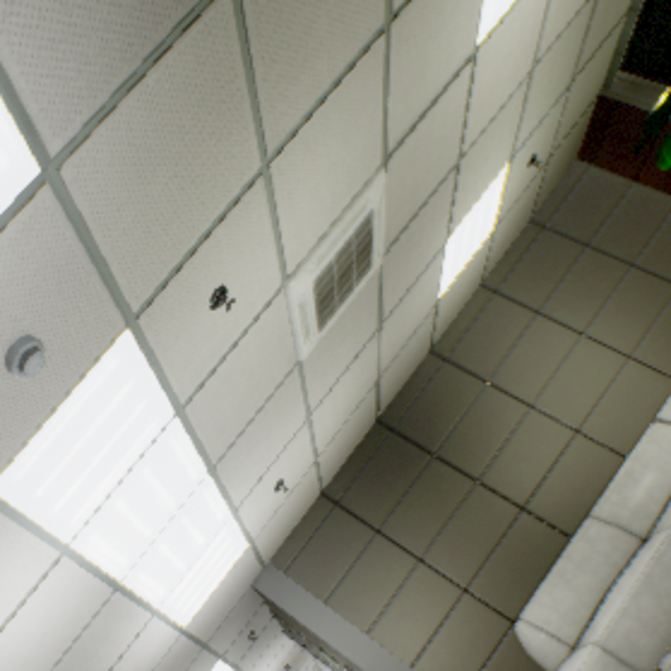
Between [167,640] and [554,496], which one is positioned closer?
[167,640]

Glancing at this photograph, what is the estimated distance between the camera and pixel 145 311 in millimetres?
3458

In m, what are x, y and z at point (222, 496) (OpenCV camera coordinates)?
(-0.86, 1.21, 5.62)

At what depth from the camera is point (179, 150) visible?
312 cm

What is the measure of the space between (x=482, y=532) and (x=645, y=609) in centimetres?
163

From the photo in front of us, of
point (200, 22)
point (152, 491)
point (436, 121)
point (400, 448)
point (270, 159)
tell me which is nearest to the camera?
point (200, 22)

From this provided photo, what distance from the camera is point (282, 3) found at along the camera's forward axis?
3.28 m

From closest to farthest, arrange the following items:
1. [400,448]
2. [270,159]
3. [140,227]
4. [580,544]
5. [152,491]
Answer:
[140,227] → [270,159] → [152,491] → [580,544] → [400,448]

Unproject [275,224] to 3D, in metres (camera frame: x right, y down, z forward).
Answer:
(-0.35, -0.57, 4.20)

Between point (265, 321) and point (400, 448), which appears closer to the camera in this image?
point (265, 321)

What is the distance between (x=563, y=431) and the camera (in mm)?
8401

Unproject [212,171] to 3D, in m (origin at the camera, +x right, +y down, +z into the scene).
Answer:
(-0.56, -0.70, 3.41)

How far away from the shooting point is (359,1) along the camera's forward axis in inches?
150

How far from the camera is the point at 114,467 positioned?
3910 mm

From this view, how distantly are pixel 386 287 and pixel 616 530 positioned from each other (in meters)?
3.34

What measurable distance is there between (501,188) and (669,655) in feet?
14.3

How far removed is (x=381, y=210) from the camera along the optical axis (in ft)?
17.2

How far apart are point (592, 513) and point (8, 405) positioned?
6.36 meters

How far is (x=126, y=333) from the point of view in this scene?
3400mm

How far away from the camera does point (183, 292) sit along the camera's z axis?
3677 mm

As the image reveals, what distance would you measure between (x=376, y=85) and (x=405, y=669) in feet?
17.4

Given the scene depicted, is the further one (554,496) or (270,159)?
(554,496)

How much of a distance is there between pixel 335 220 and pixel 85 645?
320cm
